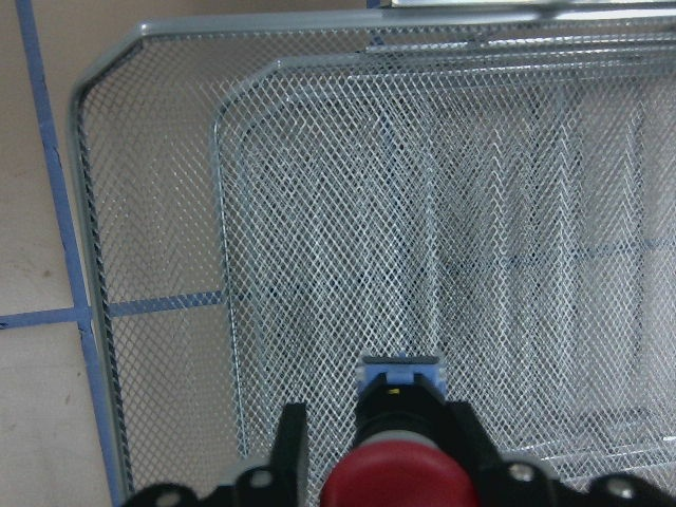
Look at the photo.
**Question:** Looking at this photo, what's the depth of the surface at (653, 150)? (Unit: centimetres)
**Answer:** 37 centimetres

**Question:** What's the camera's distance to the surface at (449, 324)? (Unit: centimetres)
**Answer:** 37 centimetres

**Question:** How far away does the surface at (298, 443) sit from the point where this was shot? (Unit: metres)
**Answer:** 0.13 metres

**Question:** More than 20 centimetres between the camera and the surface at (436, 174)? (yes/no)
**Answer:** yes

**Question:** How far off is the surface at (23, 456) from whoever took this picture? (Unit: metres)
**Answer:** 0.37 metres

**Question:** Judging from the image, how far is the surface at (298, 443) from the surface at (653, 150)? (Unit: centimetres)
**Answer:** 36 centimetres

